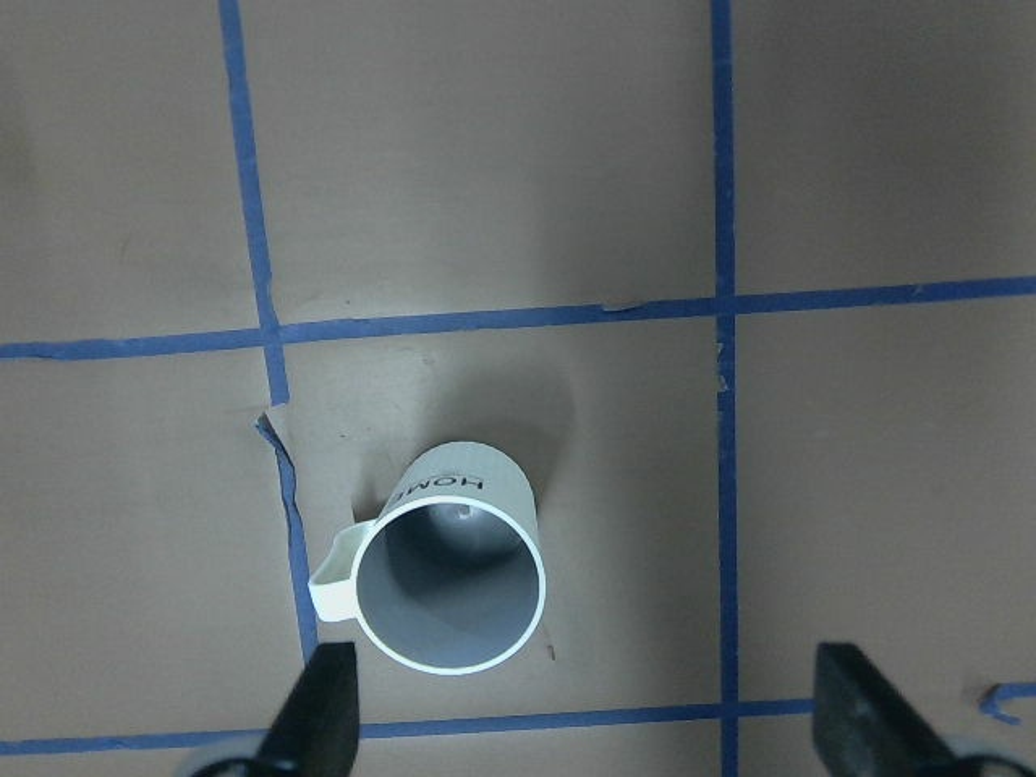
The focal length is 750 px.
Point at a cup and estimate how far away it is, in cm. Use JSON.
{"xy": [441, 578], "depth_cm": 38.6}
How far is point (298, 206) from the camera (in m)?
0.357
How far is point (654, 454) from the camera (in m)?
0.390
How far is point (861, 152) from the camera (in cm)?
35.6
